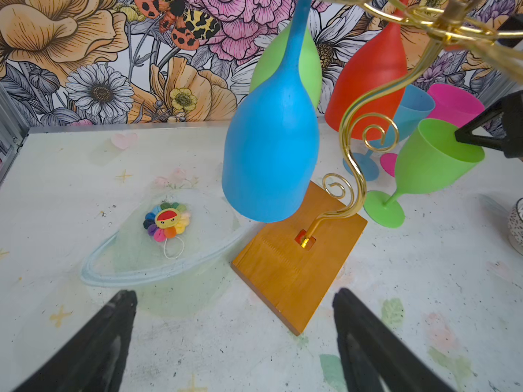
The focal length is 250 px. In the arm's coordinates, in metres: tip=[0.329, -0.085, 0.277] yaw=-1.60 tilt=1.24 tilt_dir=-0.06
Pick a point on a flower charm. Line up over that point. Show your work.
Flower charm: at (167, 221)
Going straight down, the gripper lands at: (213, 384)
Offset right in the picture ≈ -0.082 m
Offset up in the picture ≈ 0.184 m
Picture right, in the arm's axes = (cos(yaw), sin(yaw)) = (cos(-1.60), sin(-1.60)) = (-0.029, -1.000)
Picture up, in the arm's axes = (-sin(yaw), cos(yaw)) = (1.000, -0.029)
Move = offset right × picture right + offset up × picture up = -0.082 × (-0.029, -1.000) + 0.184 × (1.000, -0.029) = (0.186, 0.077) m
New position = tip + move = (0.329, -0.085) + (0.186, 0.077) = (0.515, -0.008) m
Length of the move = √(0.186² + 0.077²) = 0.201 m
Lined up before the move (within 0.02 m)? 0.201 ≥ 0.02, so no
